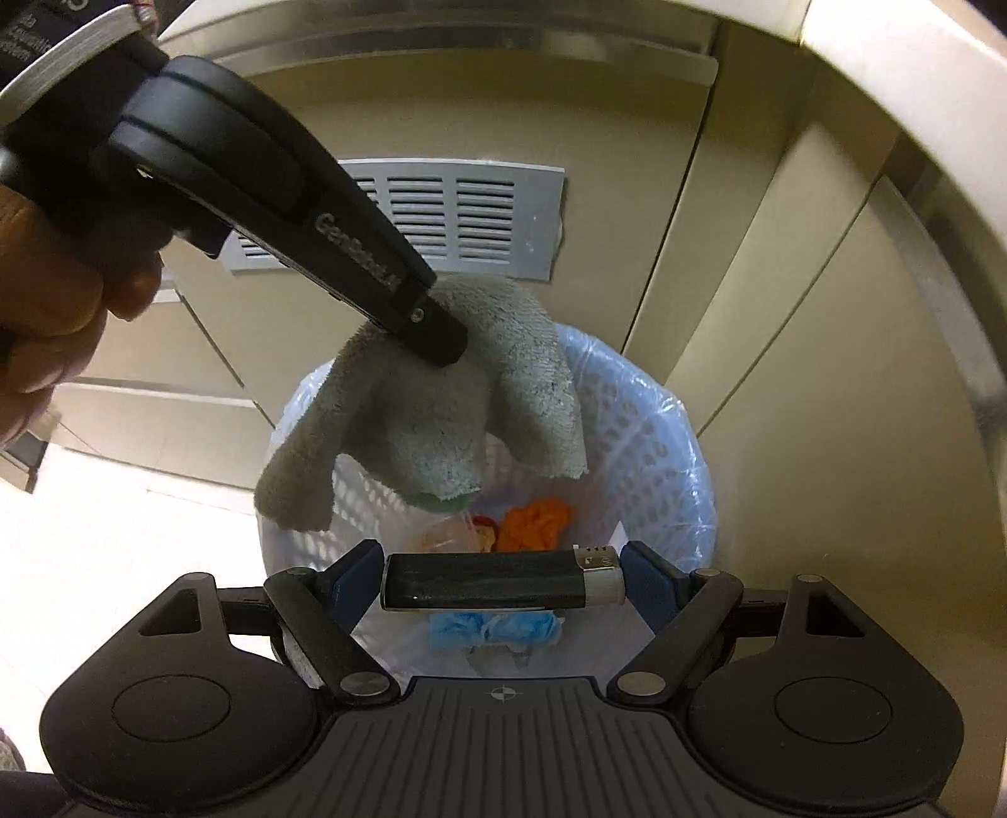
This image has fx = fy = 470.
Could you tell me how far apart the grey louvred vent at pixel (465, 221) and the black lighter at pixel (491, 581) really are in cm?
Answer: About 19 cm, straight-line.
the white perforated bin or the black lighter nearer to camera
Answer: The black lighter, by the look of it.
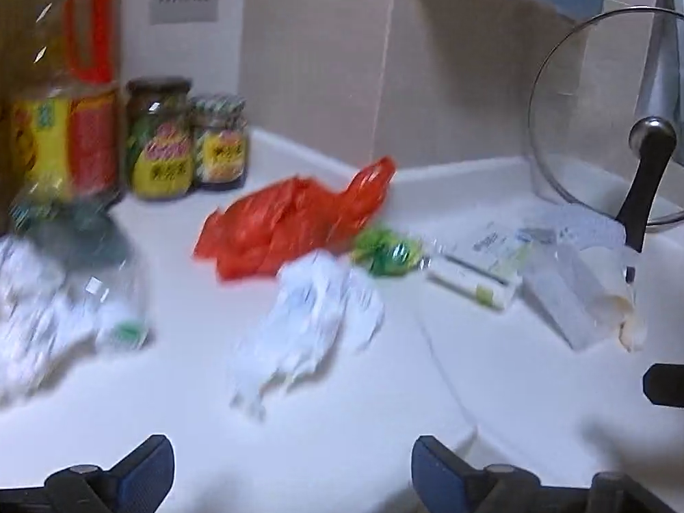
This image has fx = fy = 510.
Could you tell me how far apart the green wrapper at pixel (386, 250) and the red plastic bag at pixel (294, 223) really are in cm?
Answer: About 8 cm, straight-line.
